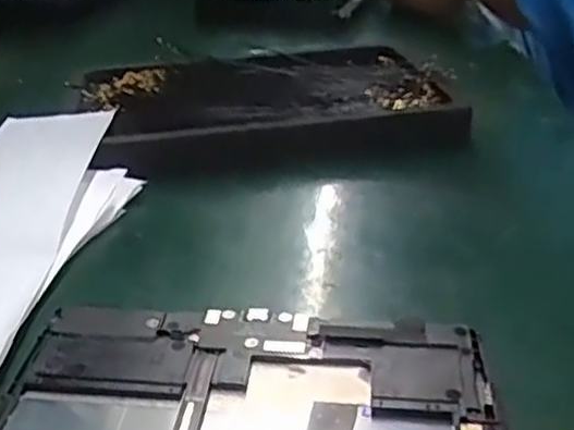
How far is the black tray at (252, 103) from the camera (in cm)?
51.2
